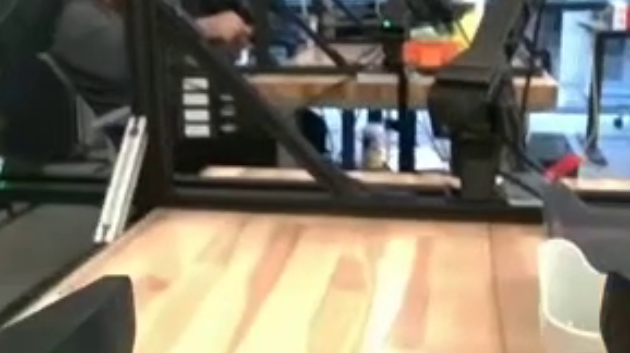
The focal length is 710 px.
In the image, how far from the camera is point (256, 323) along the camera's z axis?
539 millimetres

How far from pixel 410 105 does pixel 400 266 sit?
116.7cm

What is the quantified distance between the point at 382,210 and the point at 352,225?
42 millimetres

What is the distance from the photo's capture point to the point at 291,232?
731 millimetres

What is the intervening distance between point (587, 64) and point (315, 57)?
2.962 metres

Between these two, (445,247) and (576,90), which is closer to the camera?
(445,247)

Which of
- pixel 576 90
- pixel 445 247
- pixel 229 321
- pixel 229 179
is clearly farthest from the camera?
pixel 576 90

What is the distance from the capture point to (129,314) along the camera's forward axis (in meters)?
0.107

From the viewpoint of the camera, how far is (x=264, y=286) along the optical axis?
1.988ft

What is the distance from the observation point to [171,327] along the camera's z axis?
537 millimetres

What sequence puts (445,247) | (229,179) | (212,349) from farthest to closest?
(229,179) → (445,247) → (212,349)

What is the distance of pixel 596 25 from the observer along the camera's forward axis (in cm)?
424.0

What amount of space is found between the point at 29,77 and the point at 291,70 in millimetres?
1603

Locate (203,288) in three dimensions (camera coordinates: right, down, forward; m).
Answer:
(-0.094, 0.096, 0.603)

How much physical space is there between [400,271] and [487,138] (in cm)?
19.6

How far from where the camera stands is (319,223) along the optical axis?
0.760m

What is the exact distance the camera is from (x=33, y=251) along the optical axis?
2989 mm

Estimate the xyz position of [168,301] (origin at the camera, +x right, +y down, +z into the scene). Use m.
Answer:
(-0.119, 0.103, 0.580)

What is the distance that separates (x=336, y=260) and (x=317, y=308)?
100mm

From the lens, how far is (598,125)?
4.406 metres

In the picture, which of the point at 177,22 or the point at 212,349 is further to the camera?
the point at 177,22

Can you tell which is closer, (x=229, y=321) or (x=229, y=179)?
(x=229, y=321)

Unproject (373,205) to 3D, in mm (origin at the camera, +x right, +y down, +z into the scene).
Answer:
(64, 32, 774)
